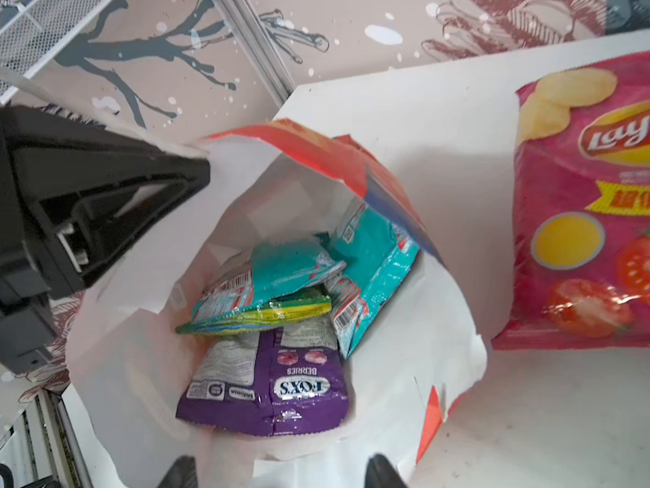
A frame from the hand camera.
> How much further from the camera does the point at (359,61) appear to be than the point at (185,483) in mm? Number only.
604
> Tell me how much more distant the point at (615,244) is than the point at (174,250). [mm] Number only.
69
> i need the depth for the point at (90,463)
[mm] Number only.
436
